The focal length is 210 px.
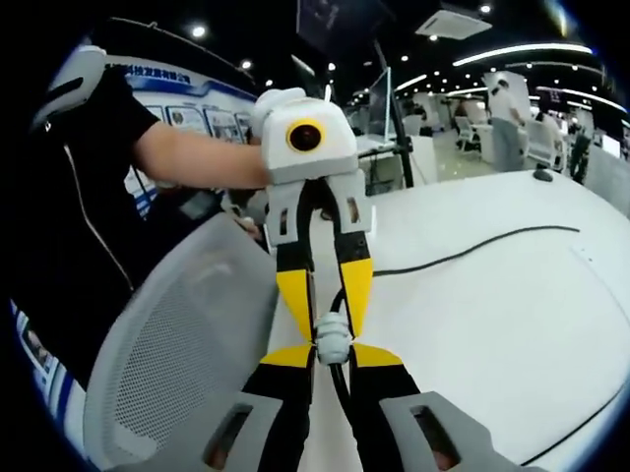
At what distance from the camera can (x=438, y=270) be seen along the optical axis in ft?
0.935

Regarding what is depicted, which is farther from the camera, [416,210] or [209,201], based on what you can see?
[209,201]

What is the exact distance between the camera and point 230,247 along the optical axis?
0.335 meters

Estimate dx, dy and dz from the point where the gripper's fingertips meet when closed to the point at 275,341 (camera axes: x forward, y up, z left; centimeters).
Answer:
(13.4, -7.2, 7.0)

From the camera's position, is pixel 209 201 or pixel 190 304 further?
pixel 209 201

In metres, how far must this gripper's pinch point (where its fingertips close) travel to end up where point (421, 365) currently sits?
0.131

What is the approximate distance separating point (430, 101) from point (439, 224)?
19.791 ft

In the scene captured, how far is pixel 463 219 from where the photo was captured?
378 millimetres

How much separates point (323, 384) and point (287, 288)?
0.459 ft

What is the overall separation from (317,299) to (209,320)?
164 mm

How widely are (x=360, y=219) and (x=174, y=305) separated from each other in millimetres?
245

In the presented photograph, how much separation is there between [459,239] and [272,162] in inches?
13.62

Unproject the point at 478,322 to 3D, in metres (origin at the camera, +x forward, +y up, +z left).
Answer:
(0.188, -0.095, -0.189)

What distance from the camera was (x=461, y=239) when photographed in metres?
0.329

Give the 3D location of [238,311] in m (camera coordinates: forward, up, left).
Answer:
(0.277, -0.099, 0.123)

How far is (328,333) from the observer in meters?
0.111

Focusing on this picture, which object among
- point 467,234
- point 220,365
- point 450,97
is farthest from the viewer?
point 450,97

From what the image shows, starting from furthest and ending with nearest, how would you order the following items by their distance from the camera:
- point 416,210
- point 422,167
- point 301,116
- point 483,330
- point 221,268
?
1. point 422,167
2. point 416,210
3. point 221,268
4. point 483,330
5. point 301,116

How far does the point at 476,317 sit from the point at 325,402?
203 mm

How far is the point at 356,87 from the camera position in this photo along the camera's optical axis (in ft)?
13.851

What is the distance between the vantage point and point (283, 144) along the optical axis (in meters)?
0.142

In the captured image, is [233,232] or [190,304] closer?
[190,304]

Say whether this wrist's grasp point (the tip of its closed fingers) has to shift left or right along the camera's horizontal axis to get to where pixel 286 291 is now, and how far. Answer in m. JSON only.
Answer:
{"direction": "left", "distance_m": 0.027}

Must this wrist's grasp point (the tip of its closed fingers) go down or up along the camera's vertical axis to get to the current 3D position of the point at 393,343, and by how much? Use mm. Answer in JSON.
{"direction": "down", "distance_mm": 53}

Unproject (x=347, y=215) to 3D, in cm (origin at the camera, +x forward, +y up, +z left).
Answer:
(15.3, 2.1, -1.8)

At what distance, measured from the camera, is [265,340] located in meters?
0.277

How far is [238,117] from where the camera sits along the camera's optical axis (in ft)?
9.389
